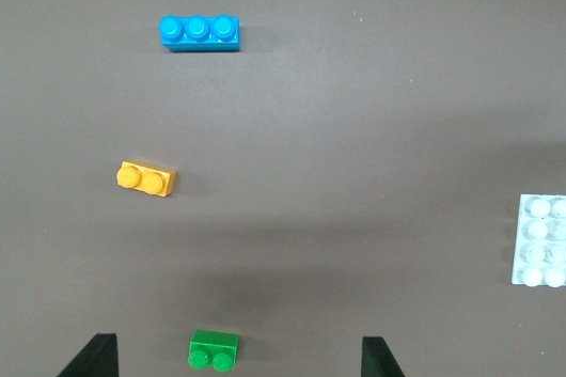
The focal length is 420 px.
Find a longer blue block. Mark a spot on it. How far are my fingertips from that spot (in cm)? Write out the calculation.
Where the fingertips would meet: pixel (242, 344), depth ≈ 16.4 cm
Longer blue block: pixel (194, 33), depth ≈ 49.0 cm
Forward = object depth - fingertip depth = 49.0 - 16.4 = 32.6 cm
Right of the fingertips ≈ -7.7 cm
Down from the fingertips ≈ -24.6 cm
Distance = √(forward² + right² + down²) = √(32.6² + (-7.7)² + (-24.6)²) = 41.6 cm
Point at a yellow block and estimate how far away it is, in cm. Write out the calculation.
Location: (144, 177)
Opposite edges: (117, 171), (173, 185)
Span in pixels = √((173 - 117)² + (185 - 171)²) = 58 px
Physical span ≈ 7.0 cm
Distance = focal length · physical span / span in pixels = 420 · 7.0 / 58 = 50.7 cm
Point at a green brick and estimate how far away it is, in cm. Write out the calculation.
Location: (211, 348)
Opposite edges: (189, 348), (236, 353)
Span in pixels = √((236 - 189)² + (353 - 348)²) = 47 px
Physical span ≈ 6.2 cm
Distance = focal length · physical span / span in pixels = 420 · 6.2 / 47 = 55.4 cm
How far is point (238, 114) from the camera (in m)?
0.551
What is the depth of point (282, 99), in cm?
54.9
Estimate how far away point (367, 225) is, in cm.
56.8
